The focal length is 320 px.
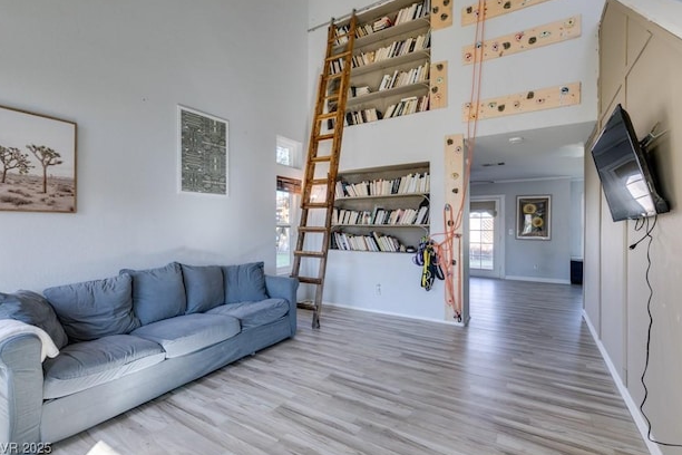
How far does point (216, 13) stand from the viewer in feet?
11.9

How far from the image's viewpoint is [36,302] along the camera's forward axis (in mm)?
2045

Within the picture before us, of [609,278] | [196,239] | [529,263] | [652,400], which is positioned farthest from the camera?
[529,263]

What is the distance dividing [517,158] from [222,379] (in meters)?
4.93

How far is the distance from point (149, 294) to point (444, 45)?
4.20 m

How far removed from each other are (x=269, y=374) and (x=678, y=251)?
265cm

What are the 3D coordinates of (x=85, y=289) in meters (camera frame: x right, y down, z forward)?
(-1.89, 0.46, 2.37)

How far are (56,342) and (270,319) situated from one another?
5.00 ft

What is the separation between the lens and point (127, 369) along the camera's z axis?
203 centimetres

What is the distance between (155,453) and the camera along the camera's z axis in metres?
1.72

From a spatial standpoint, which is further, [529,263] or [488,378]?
[529,263]

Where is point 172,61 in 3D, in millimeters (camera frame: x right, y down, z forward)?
(-1711, -1680, 3216)

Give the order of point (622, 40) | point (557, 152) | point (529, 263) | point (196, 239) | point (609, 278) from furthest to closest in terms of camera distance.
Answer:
1. point (529, 263)
2. point (557, 152)
3. point (196, 239)
4. point (609, 278)
5. point (622, 40)

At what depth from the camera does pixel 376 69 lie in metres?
4.72

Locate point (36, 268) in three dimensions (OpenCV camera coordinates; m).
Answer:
(-2.22, 0.29, 2.34)

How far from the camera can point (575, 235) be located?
22.9 feet

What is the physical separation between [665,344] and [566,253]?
20.3ft

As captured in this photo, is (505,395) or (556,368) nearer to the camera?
(505,395)

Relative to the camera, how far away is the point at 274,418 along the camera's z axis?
2020 millimetres

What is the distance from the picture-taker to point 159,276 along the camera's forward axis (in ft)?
9.18

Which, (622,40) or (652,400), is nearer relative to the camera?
(652,400)

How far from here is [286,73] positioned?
15.2ft

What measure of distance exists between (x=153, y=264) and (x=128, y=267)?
218 mm
